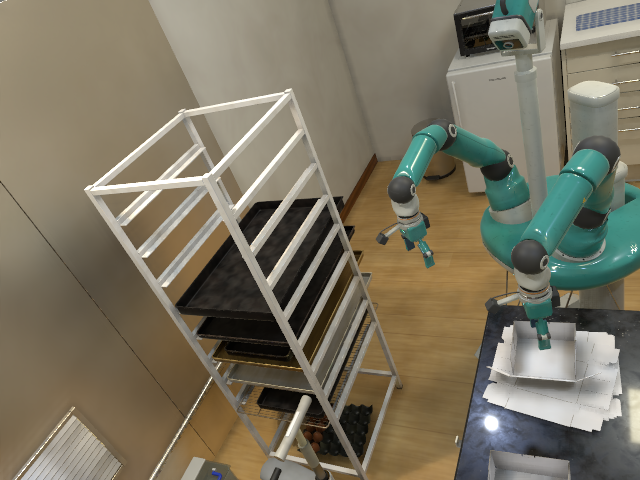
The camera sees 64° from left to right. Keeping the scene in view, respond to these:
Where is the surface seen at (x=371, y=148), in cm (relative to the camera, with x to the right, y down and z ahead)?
(41.0, -72.8, 410.3)

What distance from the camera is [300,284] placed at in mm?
1628

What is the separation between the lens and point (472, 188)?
130.29 inches

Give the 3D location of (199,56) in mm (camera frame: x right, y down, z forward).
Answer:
(-557, -848, 2383)

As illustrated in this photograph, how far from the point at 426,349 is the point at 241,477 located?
1027 mm

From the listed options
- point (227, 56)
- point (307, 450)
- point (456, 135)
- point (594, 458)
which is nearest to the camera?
point (594, 458)

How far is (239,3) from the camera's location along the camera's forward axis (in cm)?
265.1

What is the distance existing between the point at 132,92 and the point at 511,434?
1.76 meters

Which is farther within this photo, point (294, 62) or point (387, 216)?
point (387, 216)

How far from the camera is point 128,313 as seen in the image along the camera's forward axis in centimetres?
197.6

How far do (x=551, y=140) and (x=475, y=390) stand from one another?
6.828ft

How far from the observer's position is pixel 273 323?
1745 millimetres

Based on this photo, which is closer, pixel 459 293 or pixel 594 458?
pixel 594 458

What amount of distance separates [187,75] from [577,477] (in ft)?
6.83

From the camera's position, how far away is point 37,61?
1677 millimetres

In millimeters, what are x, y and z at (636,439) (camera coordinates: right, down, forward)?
(666, 420, 1085)

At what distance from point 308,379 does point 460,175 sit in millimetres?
2386

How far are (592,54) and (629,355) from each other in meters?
1.90

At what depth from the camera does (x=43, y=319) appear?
1.68m

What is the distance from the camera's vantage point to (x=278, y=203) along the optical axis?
2.08 meters

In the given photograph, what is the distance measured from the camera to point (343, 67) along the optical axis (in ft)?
12.11

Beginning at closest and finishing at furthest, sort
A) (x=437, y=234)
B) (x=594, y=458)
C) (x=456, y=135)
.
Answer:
(x=594, y=458) → (x=456, y=135) → (x=437, y=234)

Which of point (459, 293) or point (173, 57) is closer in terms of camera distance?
point (173, 57)
